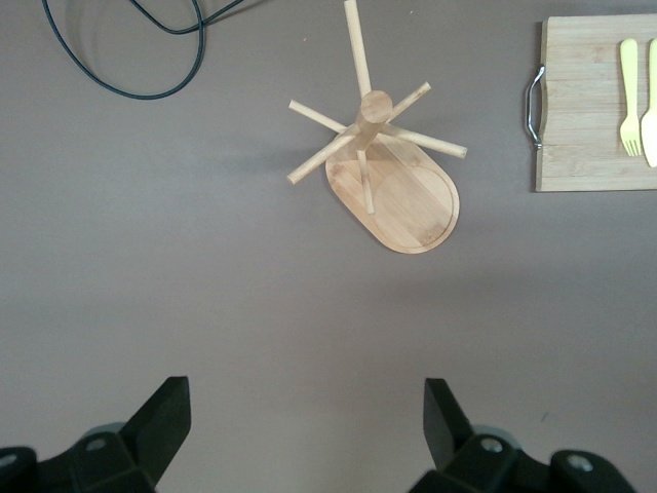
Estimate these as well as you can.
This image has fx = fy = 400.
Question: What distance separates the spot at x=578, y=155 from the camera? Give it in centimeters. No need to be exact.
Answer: 57 cm

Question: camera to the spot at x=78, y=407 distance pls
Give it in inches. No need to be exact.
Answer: 25 in

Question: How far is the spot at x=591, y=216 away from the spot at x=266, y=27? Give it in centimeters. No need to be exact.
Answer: 56 cm

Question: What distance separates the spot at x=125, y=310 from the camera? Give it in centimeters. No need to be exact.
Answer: 61 cm

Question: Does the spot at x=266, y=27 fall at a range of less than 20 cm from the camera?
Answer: no

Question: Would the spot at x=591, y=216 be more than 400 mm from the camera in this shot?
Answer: yes

